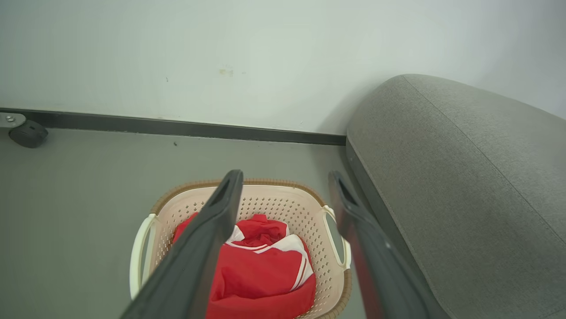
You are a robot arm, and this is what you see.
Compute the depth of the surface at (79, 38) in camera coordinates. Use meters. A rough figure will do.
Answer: approximately 0.38 meters
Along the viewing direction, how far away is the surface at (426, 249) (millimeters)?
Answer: approximately 418 millimeters
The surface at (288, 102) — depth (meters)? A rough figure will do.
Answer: approximately 0.61 meters
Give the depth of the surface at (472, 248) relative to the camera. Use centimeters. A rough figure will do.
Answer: approximately 35 centimeters
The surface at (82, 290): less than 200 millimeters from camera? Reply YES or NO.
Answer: NO
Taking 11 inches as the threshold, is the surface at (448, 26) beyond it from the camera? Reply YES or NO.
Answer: YES
